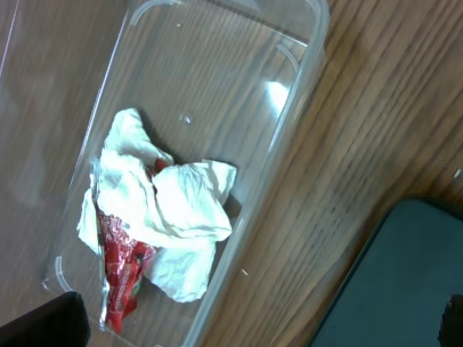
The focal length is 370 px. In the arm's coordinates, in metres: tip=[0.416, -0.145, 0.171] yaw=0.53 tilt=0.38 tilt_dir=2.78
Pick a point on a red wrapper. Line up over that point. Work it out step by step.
Red wrapper: at (118, 273)
Going straight down, the gripper lands at: (325, 194)
Gap right in the image ≈ -0.151 m
Gap up in the image ≈ -0.062 m
Image right, in the arm's axes = (cos(yaw), sin(yaw)) = (cos(0.53), sin(0.53)) = (0.863, 0.506)
Image up, in the arm's axes = (-sin(yaw), cos(yaw)) = (-0.506, 0.863)
Move = gap right × image right + gap up × image up = -0.151 × (0.863, 0.506) + (-0.062) × (-0.506, 0.863) = (-0.099, -0.130) m
New position = tip + move = (0.416, -0.145) + (-0.099, -0.130) = (0.317, -0.275) m
Length of the move = √((-0.099)² + (-0.130)²) = 0.163 m
Lined up before the move (within 0.02 m)? 0.163 ≥ 0.02, so no
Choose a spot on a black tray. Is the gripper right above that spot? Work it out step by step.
Black tray: at (437, 305)
Going straight down, the gripper lands at: (325, 194)
Gap right in the image ≈ 0.079 m
Gap up in the image ≈ -0.073 m
Image right, in the arm's axes = (cos(yaw), sin(yaw)) = (cos(0.53), sin(0.53)) = (0.863, 0.506)
Image up, in the arm's axes = (-sin(yaw), cos(yaw)) = (-0.506, 0.863)
Move = gap right × image right + gap up × image up = 0.079 × (0.863, 0.506) + (-0.073) × (-0.506, 0.863) = (0.105, -0.023) m
New position = tip + move = (0.416, -0.145) + (0.105, -0.023) = (0.521, -0.168) m
Length of the move = √(0.105² + (-0.023)²) = 0.107 m
Lined up (within 0.02 m)? 0.107 ≥ 0.02, so no
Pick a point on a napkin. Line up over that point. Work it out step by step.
Napkin: at (169, 207)
Going straight down, the gripper lands at: (325, 194)
Gap right in the image ≈ -0.106 m
Gap up in the image ≈ -0.009 m
Image right, in the arm's axes = (cos(yaw), sin(yaw)) = (cos(0.53), sin(0.53)) = (0.863, 0.506)
Image up, in the arm's axes = (-sin(yaw), cos(yaw)) = (-0.506, 0.863)
Move = gap right × image right + gap up × image up = -0.106 × (0.863, 0.506) + (-0.009) × (-0.506, 0.863) = (-0.087, -0.061) m
New position = tip + move = (0.416, -0.145) + (-0.087, -0.061) = (0.329, -0.206) m
Length of the move = √((-0.087)² + (-0.061)²) = 0.106 m
Lined up before the move (within 0.02 m)? 0.106 ≥ 0.02, so no
